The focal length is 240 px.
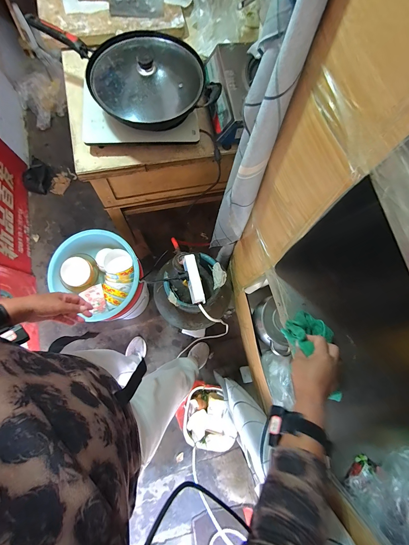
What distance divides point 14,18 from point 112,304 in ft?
6.47

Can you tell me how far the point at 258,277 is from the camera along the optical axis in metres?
0.68

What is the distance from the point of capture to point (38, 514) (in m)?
0.15

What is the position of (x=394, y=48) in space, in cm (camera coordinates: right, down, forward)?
(14.5, -17.1, 19.4)

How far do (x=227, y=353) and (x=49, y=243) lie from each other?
1.29 meters

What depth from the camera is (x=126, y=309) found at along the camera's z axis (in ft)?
3.25

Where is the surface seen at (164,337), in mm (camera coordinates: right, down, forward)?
(-235, 382, 1344)

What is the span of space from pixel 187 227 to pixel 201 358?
2.597 ft

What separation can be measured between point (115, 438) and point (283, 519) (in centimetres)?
23.4

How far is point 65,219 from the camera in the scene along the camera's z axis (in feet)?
4.86

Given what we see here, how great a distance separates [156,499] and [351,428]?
1.13 metres

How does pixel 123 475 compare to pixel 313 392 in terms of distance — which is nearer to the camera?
pixel 123 475

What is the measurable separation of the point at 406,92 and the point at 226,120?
62.6 centimetres

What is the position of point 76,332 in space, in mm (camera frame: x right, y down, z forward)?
(-748, 354, 1325)

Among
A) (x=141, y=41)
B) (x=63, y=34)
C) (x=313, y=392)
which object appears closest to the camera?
(x=313, y=392)

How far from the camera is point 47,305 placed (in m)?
0.49

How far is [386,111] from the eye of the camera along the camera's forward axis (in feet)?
0.70

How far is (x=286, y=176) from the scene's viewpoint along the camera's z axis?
1.257 feet

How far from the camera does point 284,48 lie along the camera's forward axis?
0.27 meters

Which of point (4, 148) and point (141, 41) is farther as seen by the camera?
point (4, 148)

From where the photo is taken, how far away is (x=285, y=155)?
0.37 metres

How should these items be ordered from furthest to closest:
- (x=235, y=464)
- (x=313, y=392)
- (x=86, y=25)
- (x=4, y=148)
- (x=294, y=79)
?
(x=4, y=148), (x=235, y=464), (x=86, y=25), (x=313, y=392), (x=294, y=79)

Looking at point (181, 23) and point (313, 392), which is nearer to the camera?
point (313, 392)
